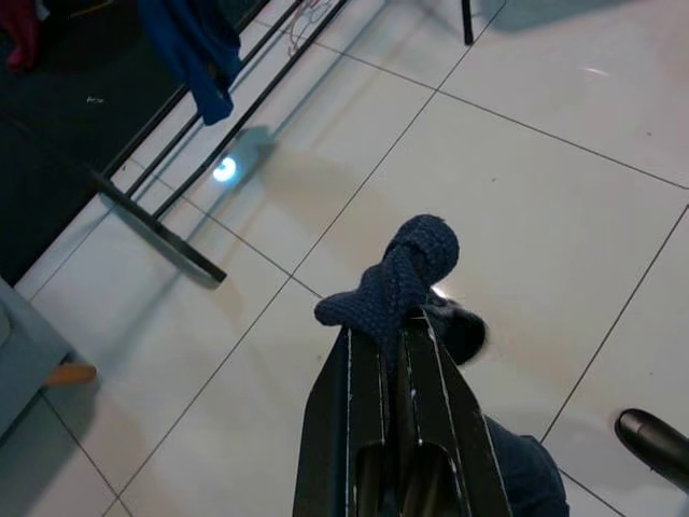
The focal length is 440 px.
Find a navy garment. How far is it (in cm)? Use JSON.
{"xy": [192, 35], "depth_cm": 82.3}
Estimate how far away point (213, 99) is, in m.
0.934
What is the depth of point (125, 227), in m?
1.163
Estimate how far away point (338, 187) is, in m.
1.021
